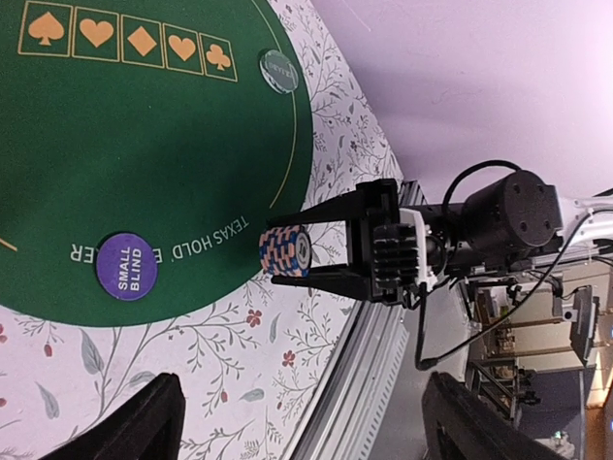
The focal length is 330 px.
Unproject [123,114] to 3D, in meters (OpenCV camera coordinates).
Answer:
(-0.143, -0.091, 0.221)

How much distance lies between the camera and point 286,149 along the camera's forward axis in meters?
0.373

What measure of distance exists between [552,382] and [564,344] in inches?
27.40

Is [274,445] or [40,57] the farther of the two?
[274,445]

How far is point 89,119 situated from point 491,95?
648 mm

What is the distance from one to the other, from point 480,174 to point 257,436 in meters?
0.673

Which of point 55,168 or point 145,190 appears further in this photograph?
point 145,190

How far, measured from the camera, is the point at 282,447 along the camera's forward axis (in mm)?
285

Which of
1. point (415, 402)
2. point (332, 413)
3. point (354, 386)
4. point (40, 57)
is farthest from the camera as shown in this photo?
point (415, 402)

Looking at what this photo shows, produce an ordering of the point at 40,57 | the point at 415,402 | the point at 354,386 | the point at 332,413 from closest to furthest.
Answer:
the point at 40,57
the point at 332,413
the point at 354,386
the point at 415,402

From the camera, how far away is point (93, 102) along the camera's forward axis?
0.659ft

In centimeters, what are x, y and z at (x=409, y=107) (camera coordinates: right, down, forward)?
(21.1, -24.9, 62.1)

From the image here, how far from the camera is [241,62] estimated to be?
1.102 ft

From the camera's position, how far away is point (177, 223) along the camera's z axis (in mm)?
249

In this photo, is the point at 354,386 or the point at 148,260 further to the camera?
the point at 354,386

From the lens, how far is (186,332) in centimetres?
23.8

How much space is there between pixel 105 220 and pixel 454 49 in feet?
2.014

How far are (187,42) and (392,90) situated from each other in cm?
45.1

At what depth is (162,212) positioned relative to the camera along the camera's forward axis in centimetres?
23.9

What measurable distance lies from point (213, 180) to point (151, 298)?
0.117m

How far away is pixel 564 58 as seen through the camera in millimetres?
423

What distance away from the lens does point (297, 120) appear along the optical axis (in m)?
0.399

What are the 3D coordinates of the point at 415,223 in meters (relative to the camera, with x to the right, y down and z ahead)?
(0.059, -0.003, 0.172)
